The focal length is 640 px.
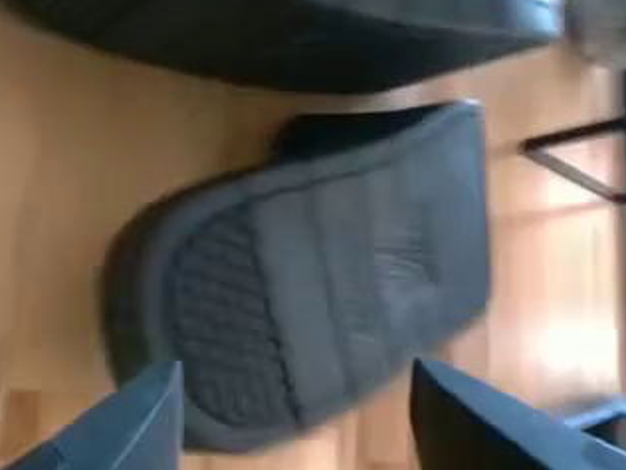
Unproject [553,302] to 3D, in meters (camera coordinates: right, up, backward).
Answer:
(0.177, -0.051, -0.496)

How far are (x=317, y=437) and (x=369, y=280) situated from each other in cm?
8.8

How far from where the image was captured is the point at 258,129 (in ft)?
0.948

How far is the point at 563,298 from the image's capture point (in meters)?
0.513

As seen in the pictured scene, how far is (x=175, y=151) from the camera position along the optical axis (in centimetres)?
25.2

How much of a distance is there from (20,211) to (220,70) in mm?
101

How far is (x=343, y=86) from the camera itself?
0.309 metres

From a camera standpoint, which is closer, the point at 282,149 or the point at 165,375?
the point at 165,375

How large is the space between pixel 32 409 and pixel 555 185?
1.468ft

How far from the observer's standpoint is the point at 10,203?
0.647ft

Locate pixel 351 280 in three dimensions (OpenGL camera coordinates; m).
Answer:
(0.014, -0.017, -0.240)

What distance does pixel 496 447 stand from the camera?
7.9 cm

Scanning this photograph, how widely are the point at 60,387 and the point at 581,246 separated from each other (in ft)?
1.532

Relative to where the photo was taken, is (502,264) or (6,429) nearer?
(6,429)

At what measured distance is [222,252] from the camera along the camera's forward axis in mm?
206

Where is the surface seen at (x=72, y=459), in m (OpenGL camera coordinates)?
(-0.026, -0.024, -0.065)

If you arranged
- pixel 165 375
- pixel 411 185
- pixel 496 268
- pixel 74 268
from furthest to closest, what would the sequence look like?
pixel 496 268, pixel 411 185, pixel 74 268, pixel 165 375

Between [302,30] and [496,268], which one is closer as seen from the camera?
[302,30]

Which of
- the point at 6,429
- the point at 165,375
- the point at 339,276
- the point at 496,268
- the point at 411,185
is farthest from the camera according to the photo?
the point at 496,268

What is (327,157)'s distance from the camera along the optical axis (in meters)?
0.237

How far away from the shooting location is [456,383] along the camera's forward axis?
9.4 cm

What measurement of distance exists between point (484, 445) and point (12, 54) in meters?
0.193

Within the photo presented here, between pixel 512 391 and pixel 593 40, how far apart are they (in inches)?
13.45
